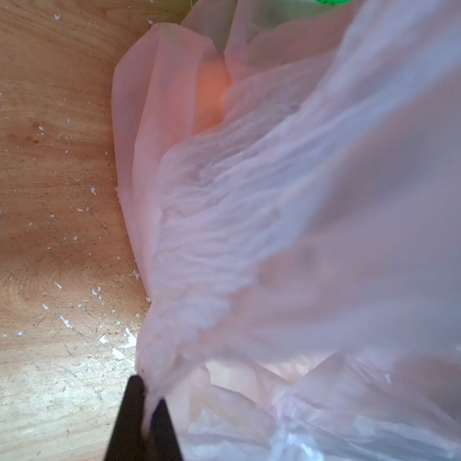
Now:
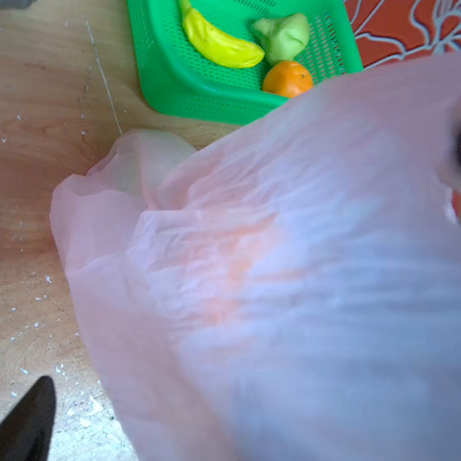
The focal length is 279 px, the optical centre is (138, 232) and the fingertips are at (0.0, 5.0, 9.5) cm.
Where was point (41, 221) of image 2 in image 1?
[91, 122]
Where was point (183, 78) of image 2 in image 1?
out of view
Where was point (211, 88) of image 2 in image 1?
out of view
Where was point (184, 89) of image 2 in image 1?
out of view
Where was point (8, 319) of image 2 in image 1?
[45, 225]
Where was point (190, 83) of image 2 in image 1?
out of view
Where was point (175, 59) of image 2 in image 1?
out of view
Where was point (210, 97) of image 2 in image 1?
out of view
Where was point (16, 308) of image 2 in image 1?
[55, 215]
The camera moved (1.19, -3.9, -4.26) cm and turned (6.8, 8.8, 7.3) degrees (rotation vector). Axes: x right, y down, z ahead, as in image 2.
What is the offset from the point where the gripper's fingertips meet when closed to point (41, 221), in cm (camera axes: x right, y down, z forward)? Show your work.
Same point in image 1: (91, 122)
Lens distortion: small, but non-square pixels can throw off triangulation
Estimated depth ~ 26.5 cm
Right of the camera = (x - centre x) * depth / focal length = (41 - 138) * 26.5 / 279 = -9.2 cm
Down from the camera = (y - centre y) * depth / focal length = (221 - 232) * 26.5 / 279 = -1.0 cm
From the fingertips = (right, down, depth) - fingertips = (-9.2, -1.0, 26.5) - (0.0, 5.0, 9.5) = (-9.2, -6.0, 17.0) cm
Between the fingers? no
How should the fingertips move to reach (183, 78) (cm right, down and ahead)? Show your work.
Same point in image 1: out of view, so can't triangulate
Estimated depth ~ 25.9 cm
Right of the camera ~ 4.1 cm
Down from the camera ~ -13.4 cm
From the fingertips = (right, down, depth) - fingertips = (4.1, -13.4, 25.9) - (0.0, 5.0, 9.5) = (4.1, -18.4, 16.4) cm
Between the fingers? no
